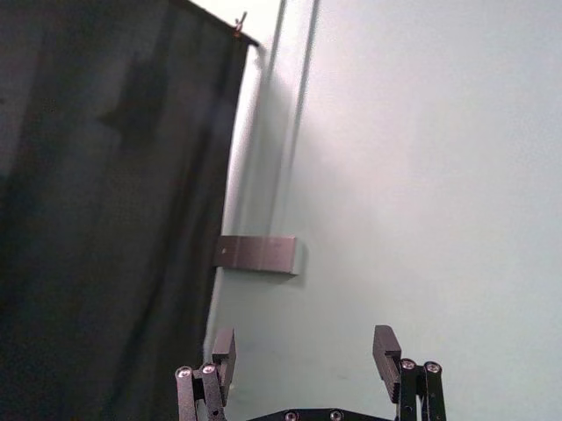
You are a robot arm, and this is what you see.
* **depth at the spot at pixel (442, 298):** 63.6 centimeters
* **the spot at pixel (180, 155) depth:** 95.1 centimeters
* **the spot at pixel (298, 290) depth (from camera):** 81.6 centimeters
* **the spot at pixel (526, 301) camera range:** 56.2 centimeters
